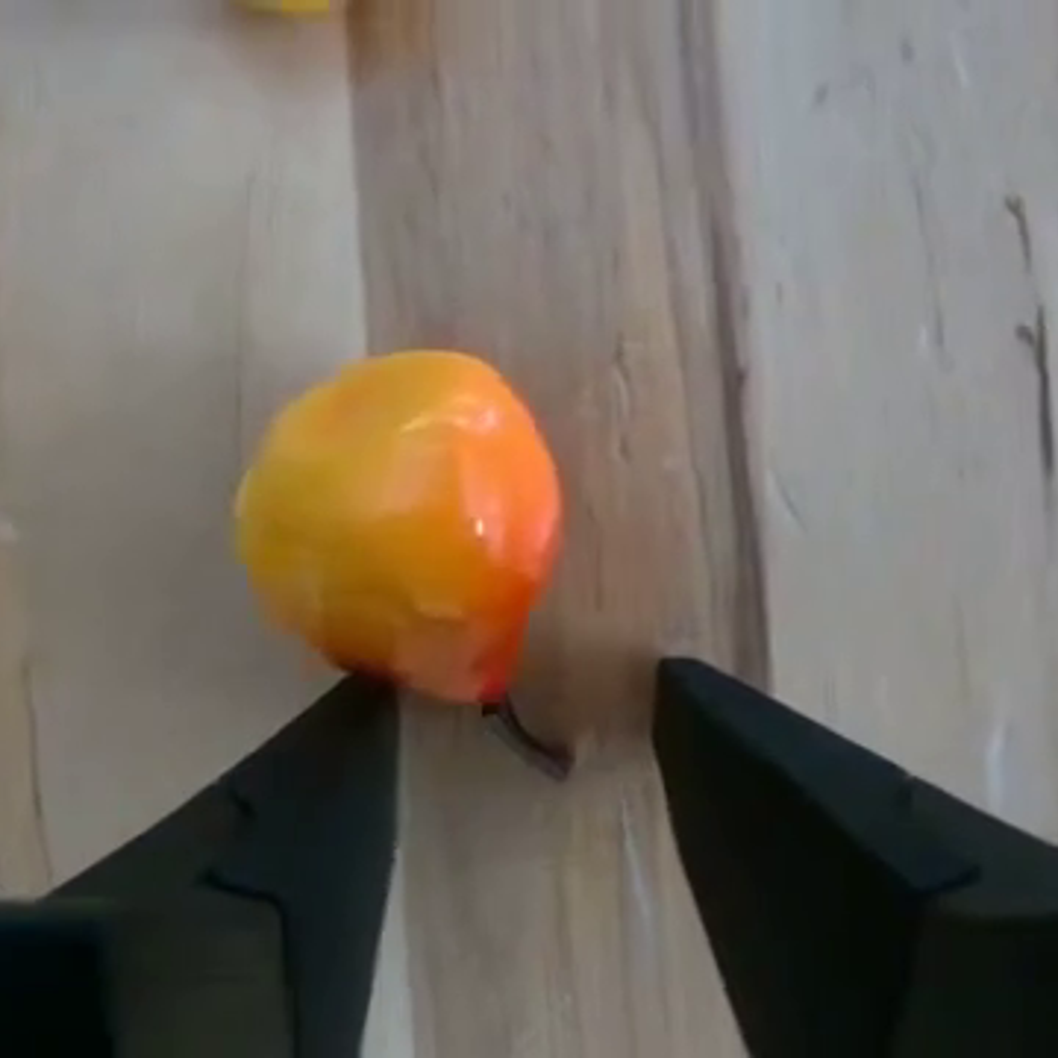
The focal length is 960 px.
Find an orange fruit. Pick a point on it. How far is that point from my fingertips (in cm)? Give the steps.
Where the fingertips would meet: at (546, 691), depth ≈ 10.9 cm
Orange fruit: at (398, 489), depth ≈ 7.8 cm
Forward = object depth - fingertip depth = 7.8 - 10.9 = -3.1 cm
Right of the fingertips ≈ -1.5 cm
Down from the fingertips ≈ -2.2 cm
Total distance = sqrt(forward^2 + right^2 + down^2) = sqrt((-3.1)^2 + (-1.5)^2 + (-2.2)^2) = 4.1 cm
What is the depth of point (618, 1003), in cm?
11.2
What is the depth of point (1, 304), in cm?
10.9
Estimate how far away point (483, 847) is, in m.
0.111
